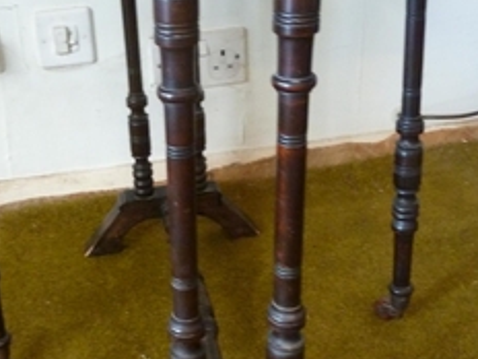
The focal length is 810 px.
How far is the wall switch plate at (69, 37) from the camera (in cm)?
131.1
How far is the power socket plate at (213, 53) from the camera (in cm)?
135.6
